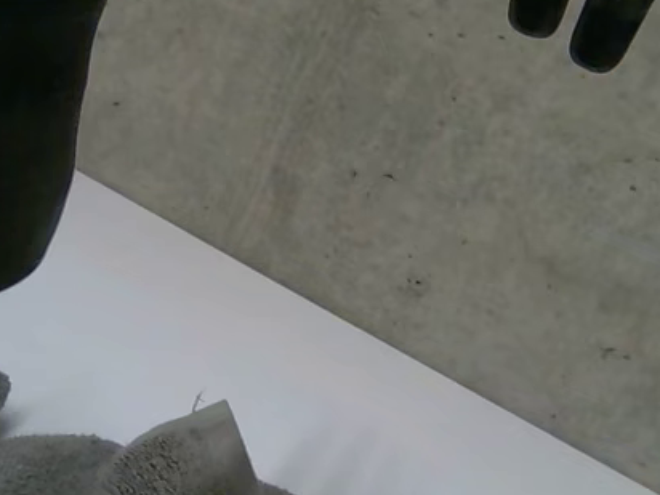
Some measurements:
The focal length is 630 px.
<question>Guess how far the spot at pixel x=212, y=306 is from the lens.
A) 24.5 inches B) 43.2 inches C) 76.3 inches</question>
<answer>A</answer>
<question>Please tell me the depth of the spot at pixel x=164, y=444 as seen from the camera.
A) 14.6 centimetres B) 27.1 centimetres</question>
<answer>B</answer>
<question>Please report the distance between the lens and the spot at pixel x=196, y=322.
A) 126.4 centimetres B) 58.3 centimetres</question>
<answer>B</answer>
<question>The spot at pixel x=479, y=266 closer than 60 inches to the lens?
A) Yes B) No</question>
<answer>A</answer>
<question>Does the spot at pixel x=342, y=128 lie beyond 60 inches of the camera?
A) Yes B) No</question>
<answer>B</answer>
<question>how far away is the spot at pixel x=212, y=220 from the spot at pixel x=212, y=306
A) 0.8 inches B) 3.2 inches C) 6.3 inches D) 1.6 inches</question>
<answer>C</answer>
